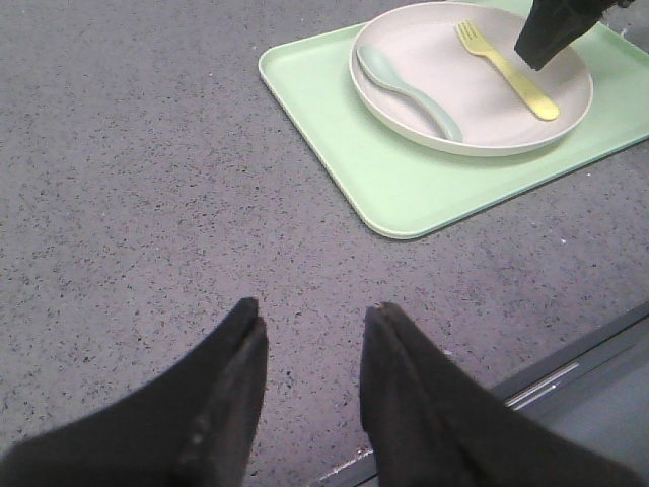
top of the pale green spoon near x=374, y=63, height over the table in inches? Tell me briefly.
Its top is 1.0 inches up.
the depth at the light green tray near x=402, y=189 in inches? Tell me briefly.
Roughly 16.0 inches.
